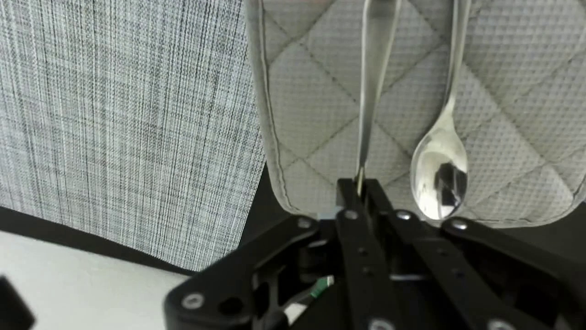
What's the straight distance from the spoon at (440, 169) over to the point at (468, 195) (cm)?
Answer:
Roughly 5.1 cm.
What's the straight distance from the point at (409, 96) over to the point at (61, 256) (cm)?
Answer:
Roughly 49.9 cm.
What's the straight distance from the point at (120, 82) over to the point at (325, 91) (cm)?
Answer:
Roughly 23.2 cm.
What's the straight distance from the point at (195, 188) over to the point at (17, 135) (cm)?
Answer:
Roughly 20.0 cm.
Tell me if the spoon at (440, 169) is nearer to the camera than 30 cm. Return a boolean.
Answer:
True
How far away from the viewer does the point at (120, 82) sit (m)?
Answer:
Roughly 0.323 m.
